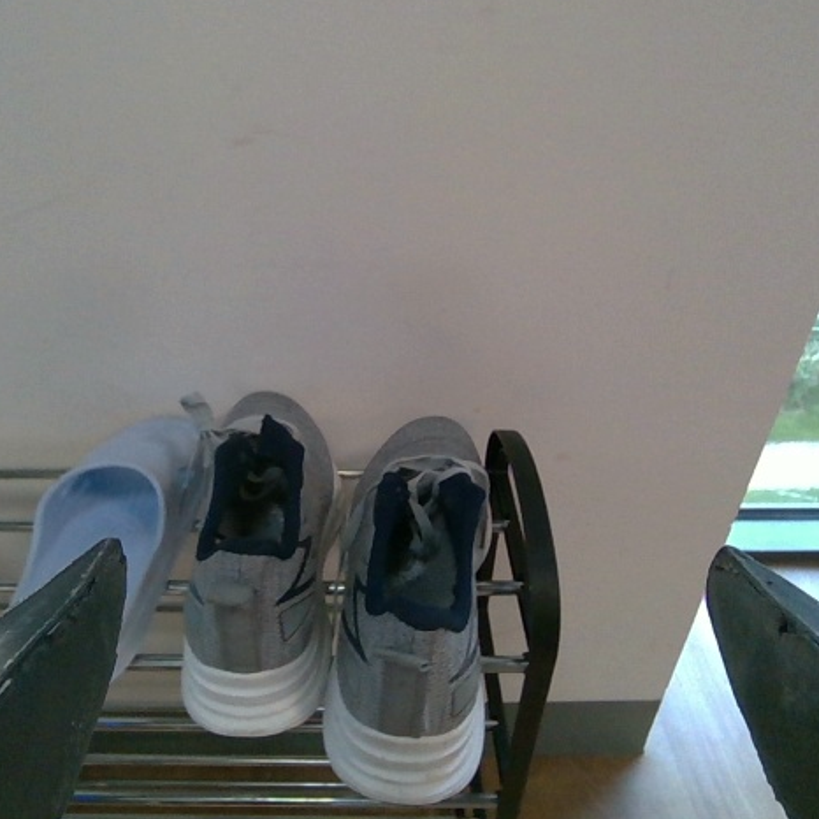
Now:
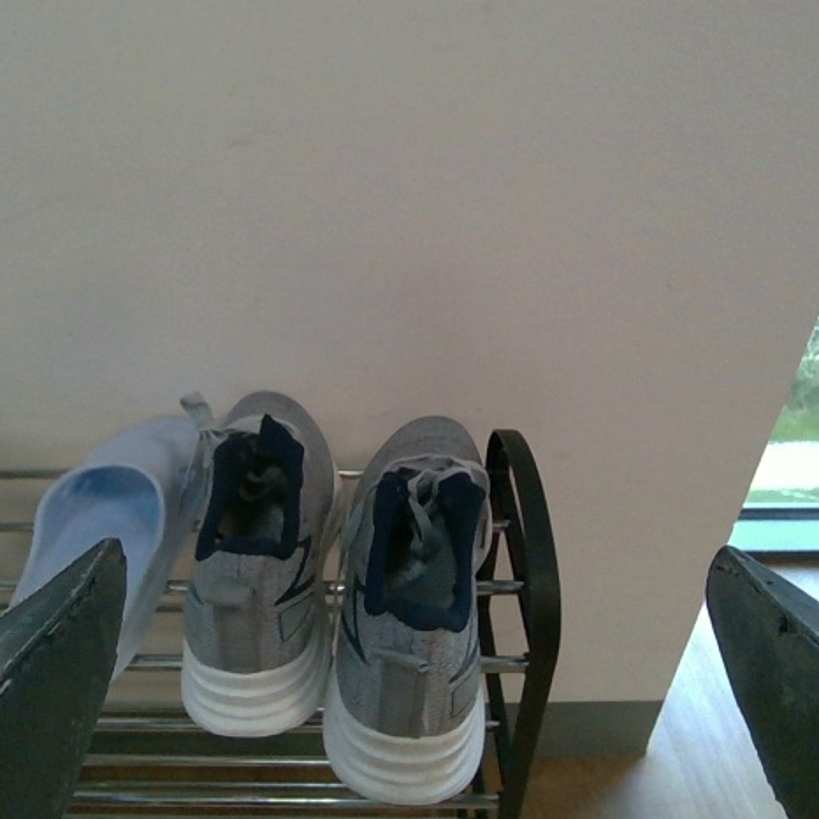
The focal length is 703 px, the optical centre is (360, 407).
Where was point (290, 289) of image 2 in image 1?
[291, 289]
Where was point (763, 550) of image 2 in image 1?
[761, 551]
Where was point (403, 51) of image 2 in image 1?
[404, 52]
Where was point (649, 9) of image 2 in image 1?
[650, 11]
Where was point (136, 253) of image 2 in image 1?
[136, 253]
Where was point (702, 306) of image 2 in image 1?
[701, 307]
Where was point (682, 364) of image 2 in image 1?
[681, 365]
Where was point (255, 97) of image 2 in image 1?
[257, 97]
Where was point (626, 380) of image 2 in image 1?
[625, 380]
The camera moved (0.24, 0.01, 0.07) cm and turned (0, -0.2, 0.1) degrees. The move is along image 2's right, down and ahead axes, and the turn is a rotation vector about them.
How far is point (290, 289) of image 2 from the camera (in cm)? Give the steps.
Same point in image 1: (291, 289)
Lens distortion: small
With the camera's turn undone = (291, 289) rotated by (0, 0.2, -0.1) degrees = (293, 289)
Parallax in x = 293 - 290 = 3 px, too small to triangulate
Depth ~ 52.1 cm
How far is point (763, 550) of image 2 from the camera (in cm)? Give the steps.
Same point in image 1: (761, 551)
Lens distortion: small
With the camera's turn undone = (761, 551) rotated by (0, 0.2, -0.1) degrees = (765, 551)
Parallax in x = 765 - 763 = 2 px, too small to triangulate
Depth ~ 139.4 cm
